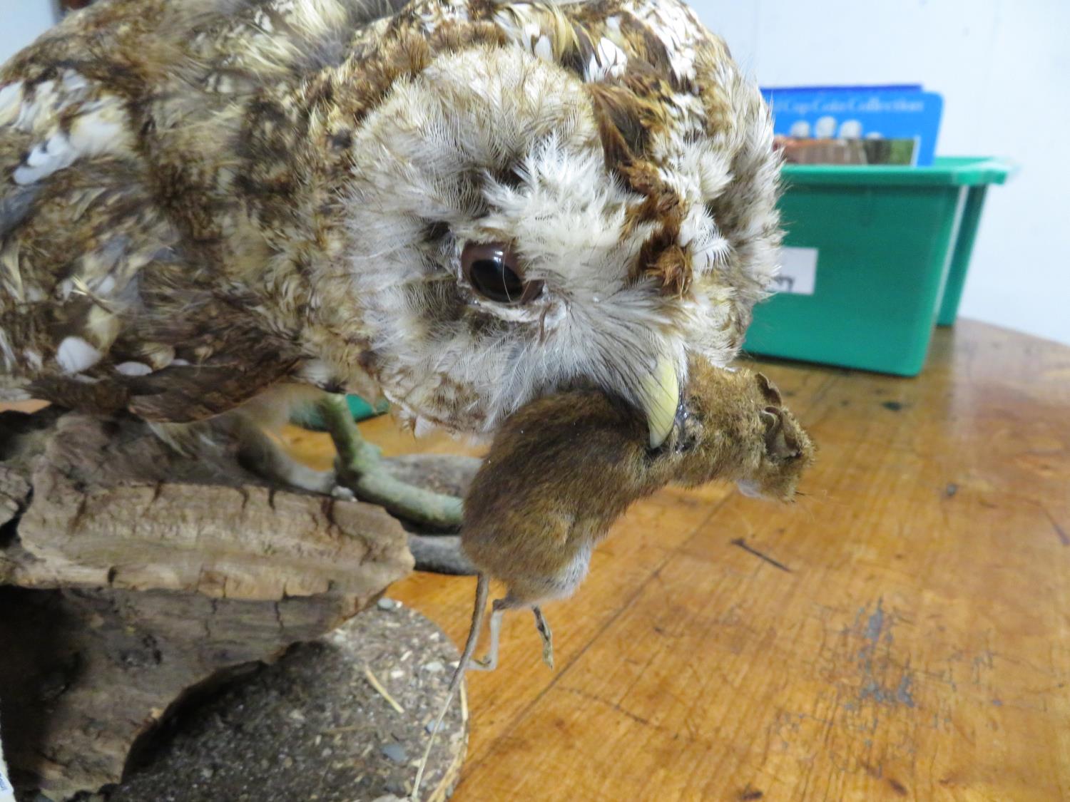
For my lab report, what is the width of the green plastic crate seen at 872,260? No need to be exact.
Around 17 centimeters.
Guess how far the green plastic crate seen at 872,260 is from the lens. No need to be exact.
Around 57 centimeters.
